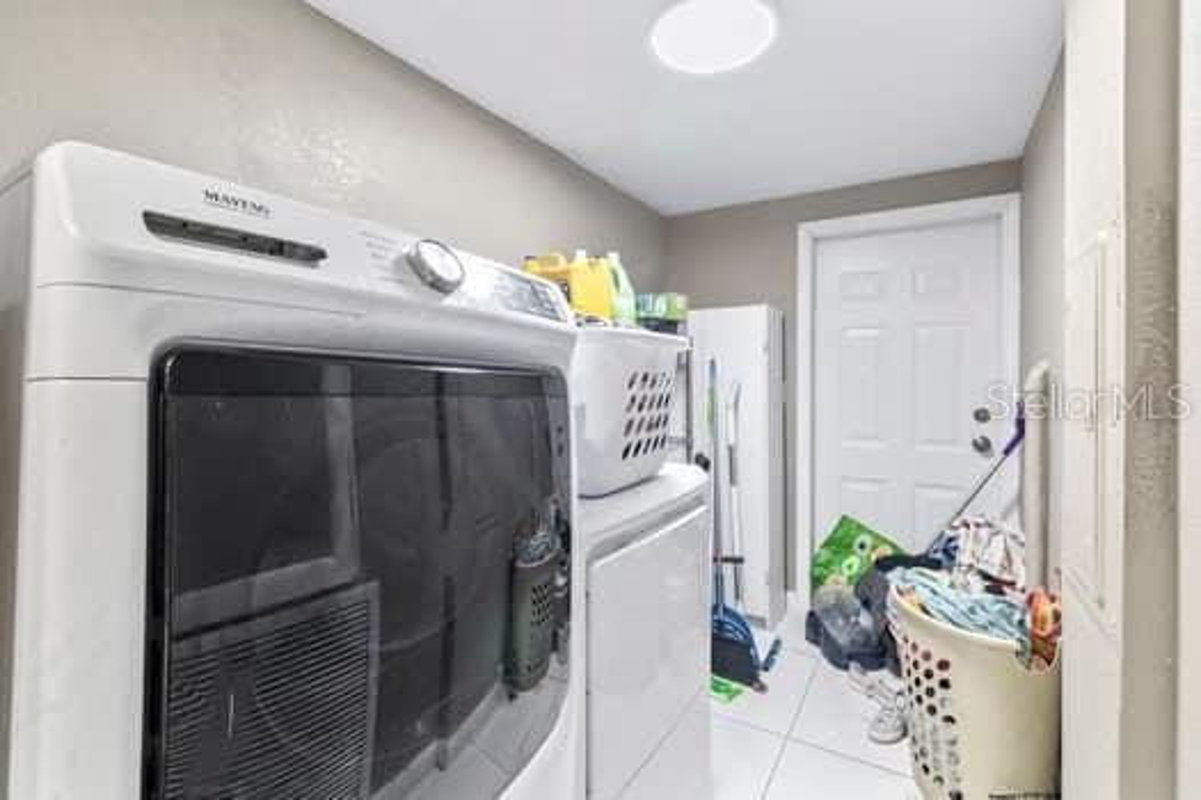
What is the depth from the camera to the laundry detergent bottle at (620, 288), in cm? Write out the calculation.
Edges: (615, 251), (628, 326)
Real size across the line of sight ≈ 27.8 cm
Size in pixels = √((628 - 615)² + (326 - 251)²) = 76 px
Focal length ≈ 530 px
Depth = focal length × real size / size in pixels = 530 × 27.8 / 76 = 193.9 cm
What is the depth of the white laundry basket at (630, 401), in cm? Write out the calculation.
Edges: (634, 327), (613, 493)
Real size across the line of sight ≈ 36.1 cm
Size in pixels = √((634 - 613)² + (493 - 327)²) = 167 px
Depth = focal length × real size / size in pixels = 530 × 36.1 / 167 = 114.6 cm
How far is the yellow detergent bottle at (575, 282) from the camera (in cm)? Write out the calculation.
Edges: (523, 267), (609, 267)
Real size across the line of sight ≈ 29.8 cm
Size in pixels = 609 - 523 = 86 px
Depth = focal length × real size / size in pixels = 530 × 29.8 / 86 = 183.7 cm
